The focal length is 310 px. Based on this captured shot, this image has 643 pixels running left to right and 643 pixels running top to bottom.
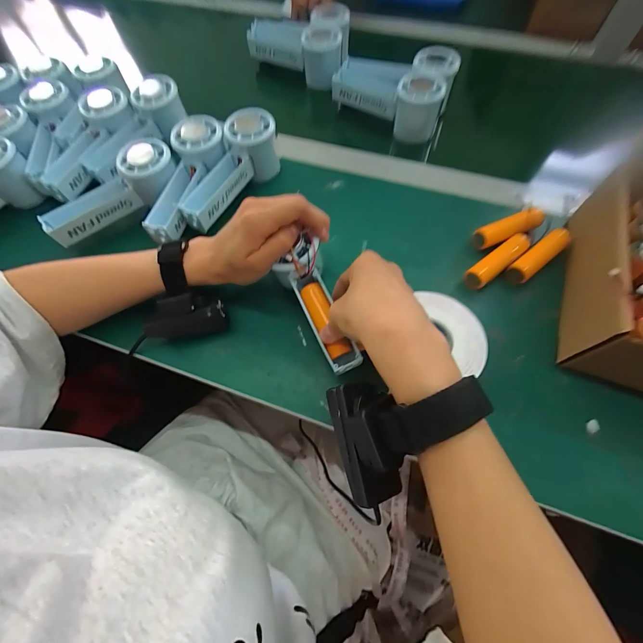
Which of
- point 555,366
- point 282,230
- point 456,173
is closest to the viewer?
point 282,230

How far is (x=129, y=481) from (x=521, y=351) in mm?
325

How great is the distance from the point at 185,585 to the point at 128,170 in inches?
14.32

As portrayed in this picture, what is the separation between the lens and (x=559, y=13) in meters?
0.48

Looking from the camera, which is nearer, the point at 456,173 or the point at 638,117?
the point at 456,173

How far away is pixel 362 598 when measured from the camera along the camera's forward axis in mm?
401

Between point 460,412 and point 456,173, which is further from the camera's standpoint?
point 456,173

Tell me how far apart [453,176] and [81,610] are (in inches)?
18.79

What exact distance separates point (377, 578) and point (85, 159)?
0.61 meters

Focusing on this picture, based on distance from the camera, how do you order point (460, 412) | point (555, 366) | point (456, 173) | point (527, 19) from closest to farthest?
1. point (460, 412)
2. point (555, 366)
3. point (456, 173)
4. point (527, 19)

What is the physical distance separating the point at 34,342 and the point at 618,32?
0.84 metres

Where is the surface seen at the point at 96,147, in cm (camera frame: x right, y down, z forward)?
(-27.5, -21.3, 38.1)

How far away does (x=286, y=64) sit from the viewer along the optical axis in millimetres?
489

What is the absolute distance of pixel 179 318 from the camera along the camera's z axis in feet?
0.93

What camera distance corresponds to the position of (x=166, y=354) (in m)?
0.30

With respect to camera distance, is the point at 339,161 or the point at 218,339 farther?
the point at 339,161

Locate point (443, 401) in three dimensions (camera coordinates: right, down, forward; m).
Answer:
(0.061, 0.040, 0.157)

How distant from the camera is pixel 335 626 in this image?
33.0cm

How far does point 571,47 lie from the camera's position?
0.49 metres

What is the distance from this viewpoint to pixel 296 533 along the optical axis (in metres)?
0.34

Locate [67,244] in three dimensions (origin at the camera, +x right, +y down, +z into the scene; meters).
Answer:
(-0.278, -0.084, 0.341)

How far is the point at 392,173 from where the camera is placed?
1.348 feet

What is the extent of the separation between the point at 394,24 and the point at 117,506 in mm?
783
